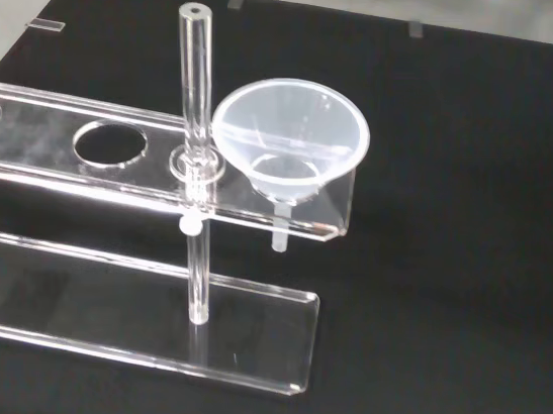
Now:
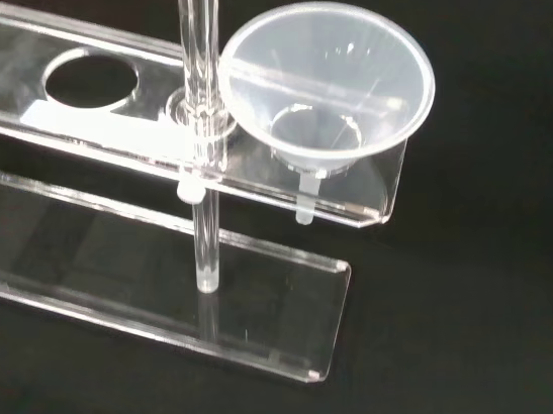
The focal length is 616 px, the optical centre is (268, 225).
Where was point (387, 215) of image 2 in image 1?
[344, 229]
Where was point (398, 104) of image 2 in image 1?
[344, 150]
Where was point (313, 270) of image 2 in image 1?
[287, 301]
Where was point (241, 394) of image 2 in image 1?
[232, 407]
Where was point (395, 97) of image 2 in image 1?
[341, 145]
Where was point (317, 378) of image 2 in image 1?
[298, 390]
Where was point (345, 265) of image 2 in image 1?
[314, 295]
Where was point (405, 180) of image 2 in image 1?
[359, 226]
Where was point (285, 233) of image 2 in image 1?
[261, 274]
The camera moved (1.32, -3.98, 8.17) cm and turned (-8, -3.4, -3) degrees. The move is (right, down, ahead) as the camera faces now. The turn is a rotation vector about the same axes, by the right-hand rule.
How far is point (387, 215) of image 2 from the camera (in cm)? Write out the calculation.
In image 1: (344, 229)
Lens distortion: small
With the camera's turn undone = (344, 229) rotated by (8, 3.4, 3) degrees = (384, 147)
Parallax in y = 147 - 215 = -68 px
Pixels from centre = 147 - 225 = -78 px
Depth = (focal length * move down - pixels from centre * move ahead) / parallax = (616 * (-3.98) - (-78) * 8.17) / (-68) = (-2451.68 - (-637.26)) / (-68) = -1814.42 / (-68) = 26.7 cm
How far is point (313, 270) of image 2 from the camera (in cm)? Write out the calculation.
In image 1: (287, 301)
Lens distortion: small
With the camera's turn undone = (287, 301) rotated by (8, 3.4, 3) degrees = (322, 217)
Parallax in y = 217 - 270 = -53 px
Pixels from centre = 217 - 225 = -8 px
Depth = (focal length * move down - pixels from centre * move ahead) / parallax = (616 * (-3.98) - (-8) * 8.17) / (-53) = (-2451.68 - (-65.36)) / (-53) = -2386.32 / (-53) = 45.0 cm
